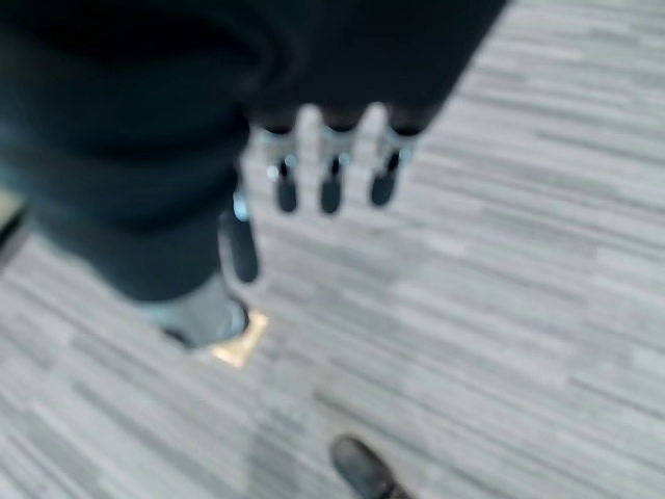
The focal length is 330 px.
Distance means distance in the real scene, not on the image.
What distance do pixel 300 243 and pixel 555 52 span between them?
90.2cm

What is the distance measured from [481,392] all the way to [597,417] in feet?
0.628

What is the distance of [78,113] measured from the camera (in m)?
0.090

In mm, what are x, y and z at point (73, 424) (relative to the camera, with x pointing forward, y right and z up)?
(759, -563, -368)

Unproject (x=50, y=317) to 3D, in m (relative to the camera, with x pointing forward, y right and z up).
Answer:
(0.919, -0.745, -0.146)

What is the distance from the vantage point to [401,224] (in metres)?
0.796

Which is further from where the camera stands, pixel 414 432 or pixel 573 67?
pixel 573 67

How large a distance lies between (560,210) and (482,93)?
405 mm

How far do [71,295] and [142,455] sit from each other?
51.7 cm

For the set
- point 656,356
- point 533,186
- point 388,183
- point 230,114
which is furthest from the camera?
point 533,186

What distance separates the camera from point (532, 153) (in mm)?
809

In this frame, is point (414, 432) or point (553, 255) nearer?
point (414, 432)

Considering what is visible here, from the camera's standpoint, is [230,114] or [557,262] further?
[557,262]

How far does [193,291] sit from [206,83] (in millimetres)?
120

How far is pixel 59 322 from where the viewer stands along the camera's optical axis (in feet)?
2.962

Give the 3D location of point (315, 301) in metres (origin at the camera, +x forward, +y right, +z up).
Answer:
(0.756, -0.003, -0.085)

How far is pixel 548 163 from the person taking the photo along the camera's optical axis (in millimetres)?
790

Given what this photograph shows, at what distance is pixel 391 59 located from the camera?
2.82 inches

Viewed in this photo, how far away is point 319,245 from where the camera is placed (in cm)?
81.6

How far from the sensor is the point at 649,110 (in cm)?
79.6

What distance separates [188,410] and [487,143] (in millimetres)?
959

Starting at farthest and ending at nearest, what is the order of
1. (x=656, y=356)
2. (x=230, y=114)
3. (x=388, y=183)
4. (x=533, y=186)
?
(x=533, y=186)
(x=656, y=356)
(x=388, y=183)
(x=230, y=114)

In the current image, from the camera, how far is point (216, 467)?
65.5 cm
